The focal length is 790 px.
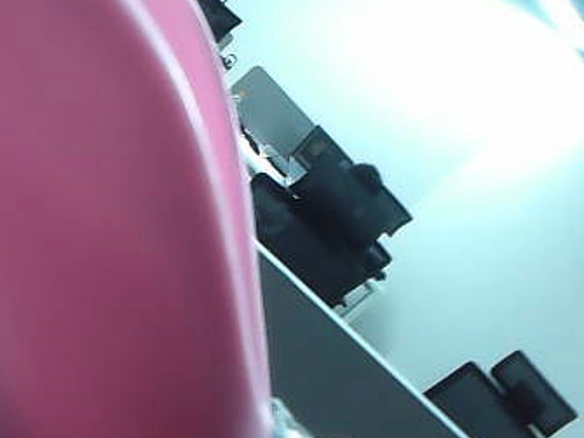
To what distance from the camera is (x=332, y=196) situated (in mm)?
2343

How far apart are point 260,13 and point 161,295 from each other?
4084mm

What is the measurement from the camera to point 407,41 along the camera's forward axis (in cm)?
410.0

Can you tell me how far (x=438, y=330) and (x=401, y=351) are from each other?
0.18 metres

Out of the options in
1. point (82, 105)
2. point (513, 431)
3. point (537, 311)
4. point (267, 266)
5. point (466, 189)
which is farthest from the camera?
point (466, 189)

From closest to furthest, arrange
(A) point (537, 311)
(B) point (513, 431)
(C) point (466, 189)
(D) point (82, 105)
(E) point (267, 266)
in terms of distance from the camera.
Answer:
(D) point (82, 105) < (E) point (267, 266) < (B) point (513, 431) < (A) point (537, 311) < (C) point (466, 189)

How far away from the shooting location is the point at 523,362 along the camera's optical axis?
2.75 meters

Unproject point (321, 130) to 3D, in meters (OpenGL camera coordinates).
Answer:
(0.150, 0.444, -3.968)

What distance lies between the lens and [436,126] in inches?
164.22

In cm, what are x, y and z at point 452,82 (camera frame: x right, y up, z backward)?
(82.9, 70.7, -415.1)

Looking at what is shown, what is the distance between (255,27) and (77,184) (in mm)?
4076

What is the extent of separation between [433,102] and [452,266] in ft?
3.06

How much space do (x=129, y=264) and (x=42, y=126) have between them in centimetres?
1.5

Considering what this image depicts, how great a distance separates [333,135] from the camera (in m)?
4.14

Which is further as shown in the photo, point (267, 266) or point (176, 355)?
point (267, 266)

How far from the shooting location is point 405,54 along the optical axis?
13.480 ft

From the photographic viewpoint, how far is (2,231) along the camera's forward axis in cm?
7.2

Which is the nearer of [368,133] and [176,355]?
[176,355]

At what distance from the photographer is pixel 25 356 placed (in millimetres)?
74

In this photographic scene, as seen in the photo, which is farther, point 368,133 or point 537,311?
point 368,133

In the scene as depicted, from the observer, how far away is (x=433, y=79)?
4139 mm

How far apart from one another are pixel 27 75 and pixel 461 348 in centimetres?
342.1

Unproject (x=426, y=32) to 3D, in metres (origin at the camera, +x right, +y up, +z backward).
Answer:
(0.694, 0.964, -4.103)
